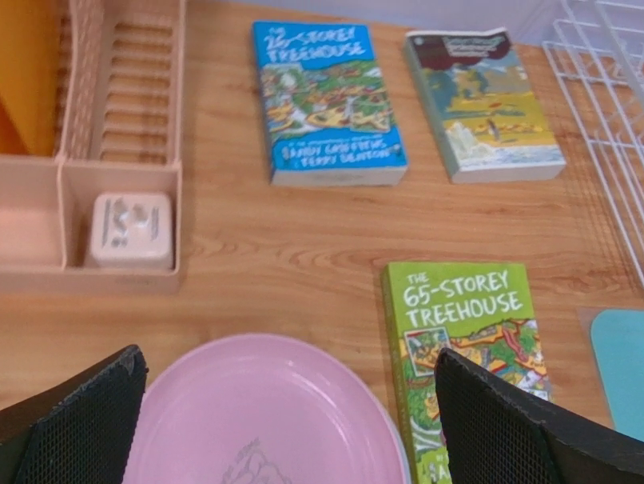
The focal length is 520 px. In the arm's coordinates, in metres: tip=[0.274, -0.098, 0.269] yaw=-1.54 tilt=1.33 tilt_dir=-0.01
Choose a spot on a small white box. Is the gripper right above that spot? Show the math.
Small white box: at (129, 229)
Going straight down, the gripper lands at: (228, 467)
Gap right in the image: about -0.085 m
Gap up in the image: about 0.158 m
Image right, in the arm's axes = (cos(yaw), sin(yaw)) = (cos(-1.54), sin(-1.54)) = (0.031, -1.000)
Image up, in the arm's axes = (-sin(yaw), cos(yaw)) = (1.000, 0.031)
Move = gap right * image right + gap up * image up = -0.085 * (0.031, -1.000) + 0.158 * (1.000, 0.031) = (0.155, 0.090) m
New position = tip + move = (0.274, -0.098) + (0.155, 0.090) = (0.429, -0.008) m
Length of the move = sqrt(0.155^2 + 0.090^2) = 0.179 m
Lined up (within 0.02 m)? 0.179 >= 0.02, so no
